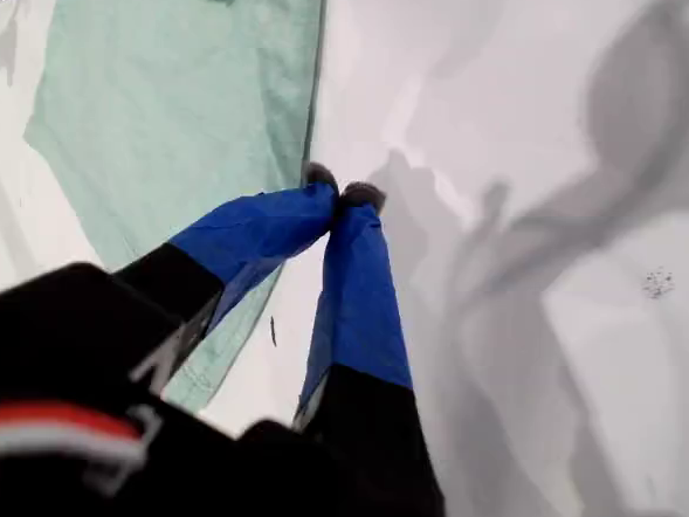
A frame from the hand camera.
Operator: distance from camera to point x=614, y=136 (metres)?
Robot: ~0.170 metres
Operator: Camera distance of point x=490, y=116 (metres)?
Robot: ~0.196 metres
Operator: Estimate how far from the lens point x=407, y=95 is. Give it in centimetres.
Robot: ~21.8 centimetres
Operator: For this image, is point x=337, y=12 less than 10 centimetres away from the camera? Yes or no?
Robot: no
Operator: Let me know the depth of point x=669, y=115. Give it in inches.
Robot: ~6.3 inches
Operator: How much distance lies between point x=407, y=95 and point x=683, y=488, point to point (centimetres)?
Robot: ~15.4 centimetres
